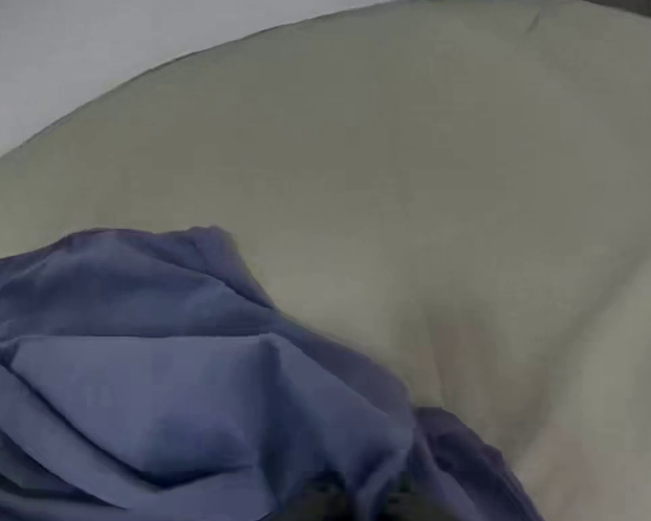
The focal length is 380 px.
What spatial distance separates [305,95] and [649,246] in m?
0.348

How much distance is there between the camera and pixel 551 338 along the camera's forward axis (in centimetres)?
15.5

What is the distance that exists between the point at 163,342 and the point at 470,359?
0.496 feet

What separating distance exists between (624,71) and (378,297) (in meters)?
0.376

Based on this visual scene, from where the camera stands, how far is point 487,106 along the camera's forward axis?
0.961 feet

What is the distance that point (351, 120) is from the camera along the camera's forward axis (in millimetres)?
326

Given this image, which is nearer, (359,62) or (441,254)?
(441,254)

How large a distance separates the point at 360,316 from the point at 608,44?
475mm

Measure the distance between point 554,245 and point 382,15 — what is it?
0.626 meters

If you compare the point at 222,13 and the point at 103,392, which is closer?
the point at 103,392

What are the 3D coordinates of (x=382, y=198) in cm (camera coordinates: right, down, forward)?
(3.6, -4.1, 24.4)

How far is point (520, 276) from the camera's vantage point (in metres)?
0.180

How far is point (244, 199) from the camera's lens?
28.2cm

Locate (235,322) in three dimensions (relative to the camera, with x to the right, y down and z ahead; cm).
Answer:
(-4.7, 3.2, 19.6)

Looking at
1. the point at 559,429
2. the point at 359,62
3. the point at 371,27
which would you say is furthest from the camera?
the point at 371,27

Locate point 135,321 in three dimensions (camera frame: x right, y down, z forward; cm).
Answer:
(-11.7, 3.5, 21.6)

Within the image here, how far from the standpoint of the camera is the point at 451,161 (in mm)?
253

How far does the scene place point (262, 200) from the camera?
0.275 m

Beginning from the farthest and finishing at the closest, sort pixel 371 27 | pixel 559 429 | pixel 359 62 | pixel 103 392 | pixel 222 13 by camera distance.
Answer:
pixel 222 13
pixel 371 27
pixel 359 62
pixel 103 392
pixel 559 429

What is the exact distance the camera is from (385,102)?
0.336 m

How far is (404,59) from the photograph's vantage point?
16.16 inches

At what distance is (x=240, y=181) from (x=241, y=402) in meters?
0.193

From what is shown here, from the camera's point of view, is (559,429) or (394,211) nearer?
(559,429)
